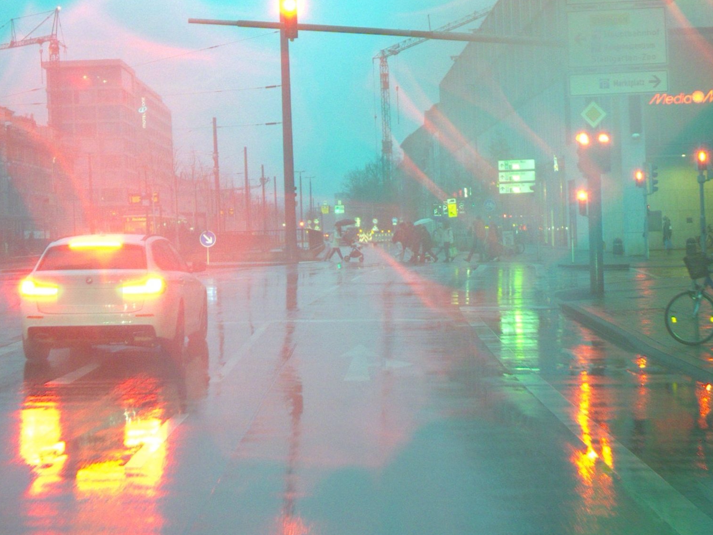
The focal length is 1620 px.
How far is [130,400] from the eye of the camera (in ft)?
60.3

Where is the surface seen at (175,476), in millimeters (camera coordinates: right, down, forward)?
(-2039, 2340, 18318)

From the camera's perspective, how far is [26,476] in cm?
1821

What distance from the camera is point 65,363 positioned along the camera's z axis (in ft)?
60.2

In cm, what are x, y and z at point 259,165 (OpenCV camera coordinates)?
(-370, -388, 6225)

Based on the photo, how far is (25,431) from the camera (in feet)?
60.0

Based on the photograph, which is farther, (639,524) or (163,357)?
(639,524)

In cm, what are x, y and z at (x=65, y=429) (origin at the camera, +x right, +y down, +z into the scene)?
(-328, 181, 1837)

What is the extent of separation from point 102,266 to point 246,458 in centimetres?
271

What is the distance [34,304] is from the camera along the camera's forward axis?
18.4 metres

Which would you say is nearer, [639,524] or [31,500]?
[31,500]

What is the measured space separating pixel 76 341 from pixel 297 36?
1554 centimetres

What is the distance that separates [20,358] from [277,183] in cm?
4414

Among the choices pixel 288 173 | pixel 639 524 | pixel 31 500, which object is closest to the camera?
pixel 31 500

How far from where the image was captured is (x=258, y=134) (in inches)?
2446

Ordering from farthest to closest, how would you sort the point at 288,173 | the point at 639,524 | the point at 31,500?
the point at 288,173 → the point at 639,524 → the point at 31,500

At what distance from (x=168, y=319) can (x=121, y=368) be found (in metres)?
0.76

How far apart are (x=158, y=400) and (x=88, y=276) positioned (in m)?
1.61

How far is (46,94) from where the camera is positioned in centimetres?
3362

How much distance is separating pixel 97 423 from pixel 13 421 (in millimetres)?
924

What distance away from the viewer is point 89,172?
1837cm

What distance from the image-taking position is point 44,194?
59.8ft
